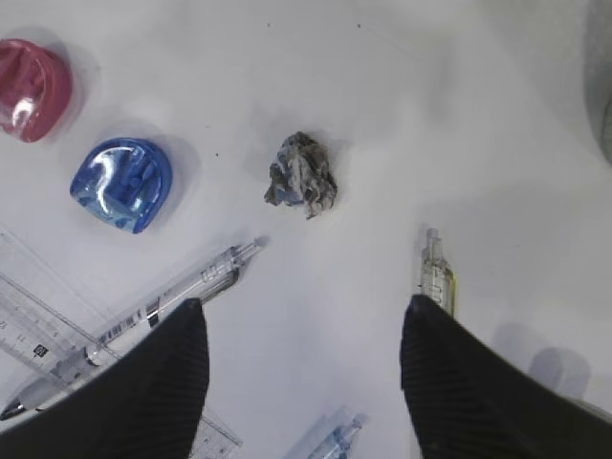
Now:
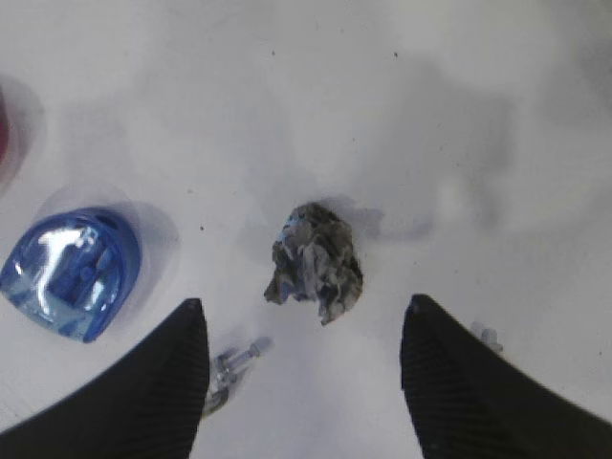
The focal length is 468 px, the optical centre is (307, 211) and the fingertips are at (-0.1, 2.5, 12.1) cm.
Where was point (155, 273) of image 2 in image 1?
[183, 188]
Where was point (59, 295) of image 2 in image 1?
[115, 197]
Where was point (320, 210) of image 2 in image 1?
[304, 137]
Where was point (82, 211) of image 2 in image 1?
[130, 137]
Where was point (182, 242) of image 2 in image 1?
[202, 164]
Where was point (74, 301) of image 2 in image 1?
[126, 202]
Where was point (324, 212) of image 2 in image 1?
[307, 139]
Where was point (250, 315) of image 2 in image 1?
[253, 217]
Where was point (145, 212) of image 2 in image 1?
[175, 142]
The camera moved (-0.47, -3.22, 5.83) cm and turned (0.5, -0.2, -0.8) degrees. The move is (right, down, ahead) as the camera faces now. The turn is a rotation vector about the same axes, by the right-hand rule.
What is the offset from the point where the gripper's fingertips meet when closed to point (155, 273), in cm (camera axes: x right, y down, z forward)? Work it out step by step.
Match in image 1: (183, 188)
Lens distortion: small
Corrected for the turn = (183, 188) rotated by (-0.5, 0.2, 0.8) degrees = (185, 190)
Disparity in y = 190 − 273 = -83 px
Pixels from centre = 190 − 211 = -21 px
Depth = (focal length × move down − pixels from centre × move ahead) / disparity = (468 × (-3.22) − (-21) × 5.83) / (-83) = (-1506.96 − (-122.43)) / (-83) = -1384.53 / (-83) = 16.7 cm
Right of the camera = (x − centre x) × depth / focal length = (155 − 307) × 16.7 / 468 = -5.4 cm
Down from the camera = (y − centre y) × depth / focal length = (273 − 211) × 16.7 / 468 = 2.2 cm
Offset = (right, down, depth) − fingertips = (-5.4, 2.2, 16.7) − (-0.1, 2.5, 12.1) = (-5.3, -0.3, 4.6) cm
Between the fingers? no
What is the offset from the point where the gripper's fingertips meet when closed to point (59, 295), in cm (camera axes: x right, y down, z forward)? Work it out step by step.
Match in image 1: (115, 197)
Lens distortion: small
Corrected for the turn = (115, 197) rotated by (-0.5, 0.2, 0.8) degrees = (117, 198)
Disparity in y = 198 − 295 = -97 px
Pixels from centre = 198 − 211 = -13 px
Depth = (focal length × move down − pixels from centre × move ahead) / disparity = (468 × (-3.22) − (-13) × 5.83) / (-97) = (-1506.96 − (-75.79)) / (-97) = -1431.17 / (-97) = 14.8 cm
Right of the camera = (x − centre x) × depth / focal length = (59 − 307) × 14.8 / 468 = -7.8 cm
Down from the camera = (y − centre y) × depth / focal length = (295 − 211) × 14.8 / 468 = 2.7 cm
Offset = (right, down, depth) − fingertips = (-7.8, 2.7, 14.8) − (-0.1, 2.5, 12.1) = (-7.7, 0.2, 2.7) cm
Between the fingers? no
